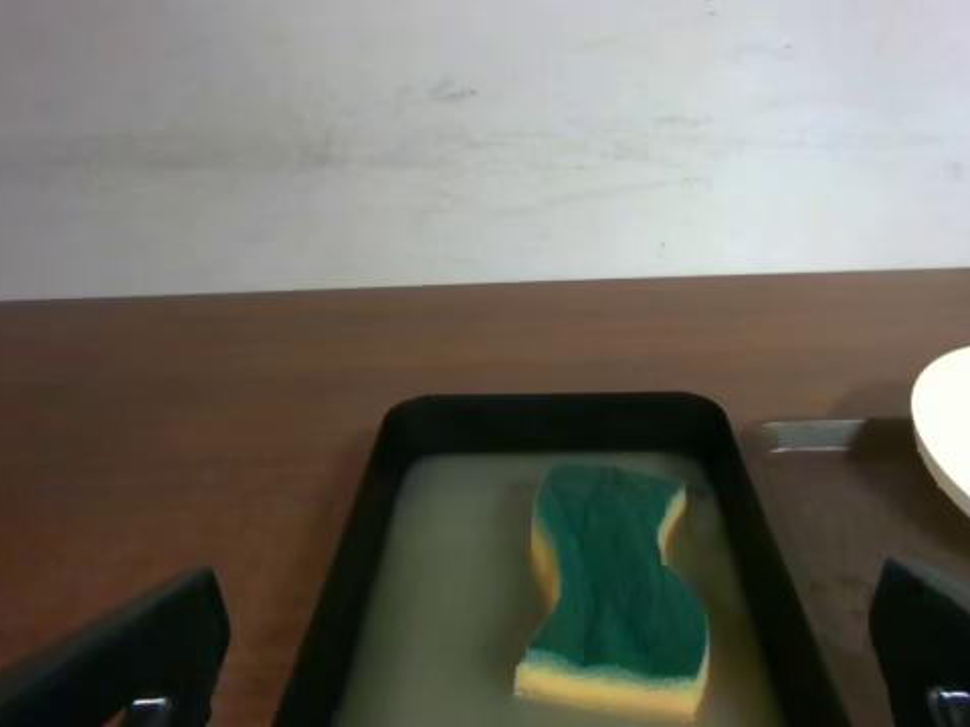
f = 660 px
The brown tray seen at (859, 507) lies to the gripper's right.
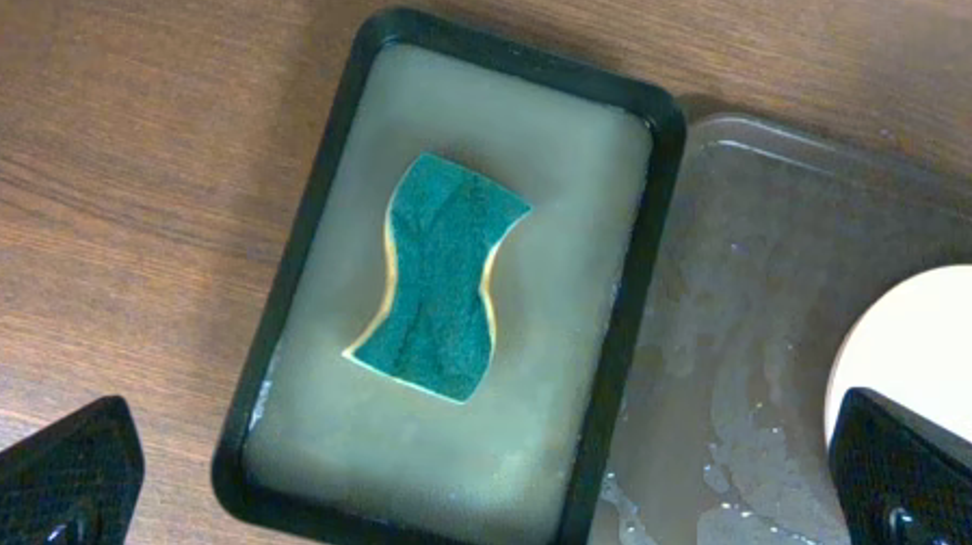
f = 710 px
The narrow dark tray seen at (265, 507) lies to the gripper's left.
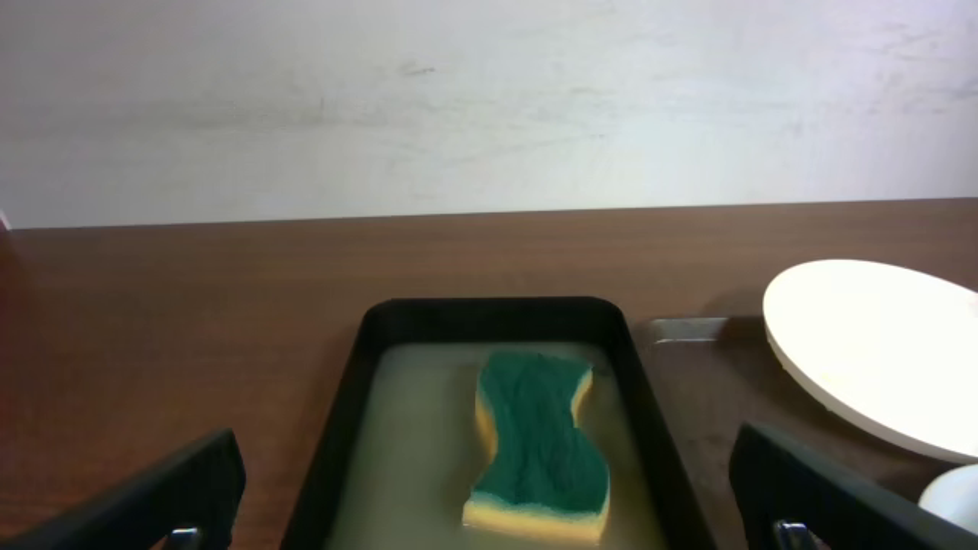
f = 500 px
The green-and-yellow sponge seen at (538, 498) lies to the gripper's right.
